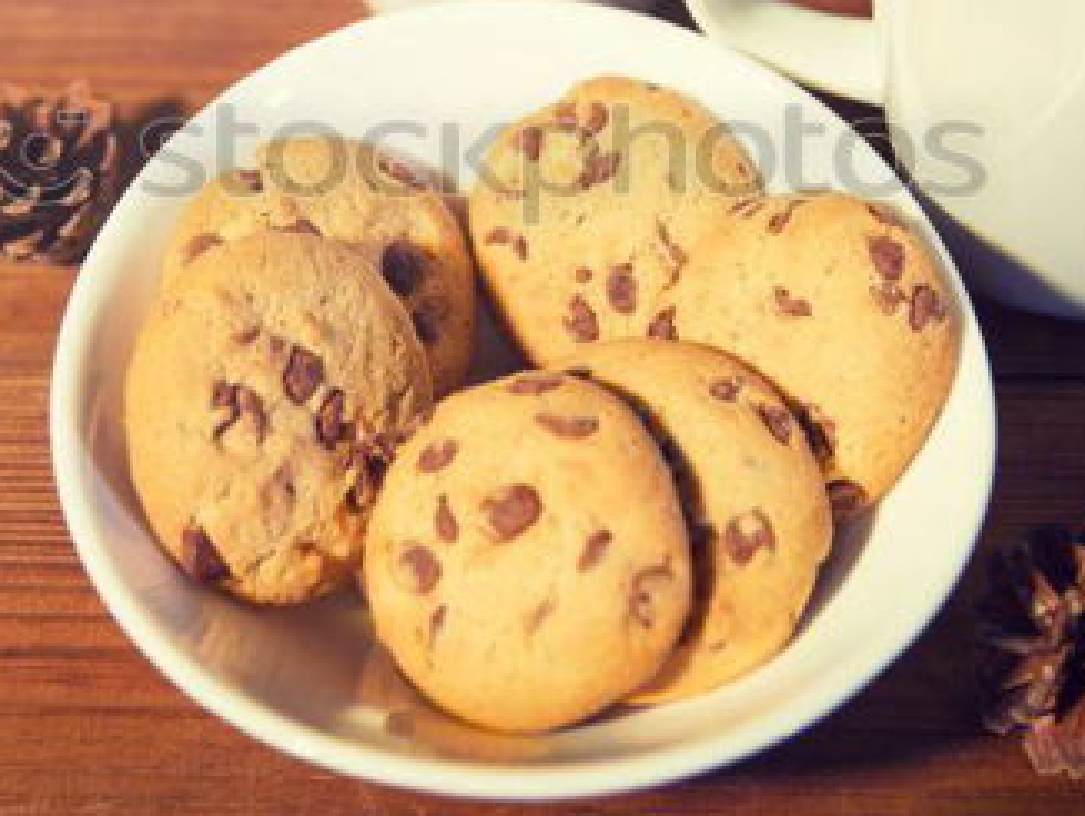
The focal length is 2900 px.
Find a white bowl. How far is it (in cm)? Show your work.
Position in the image: (331, 641)
Edges: (84, 261), (943, 601)
Size in the image = √((943 - 84)² + (601 - 261)²) = 924 px
True size ≈ 15.2 cm
Distance from the camera = focal length × true size / size in the image = 2900 × 15.2 / 924 = 47.7 cm
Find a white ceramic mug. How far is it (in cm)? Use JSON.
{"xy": [1053, 48], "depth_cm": 47.2}
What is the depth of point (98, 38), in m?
0.601
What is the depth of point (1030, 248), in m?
0.520
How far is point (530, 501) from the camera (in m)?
0.454
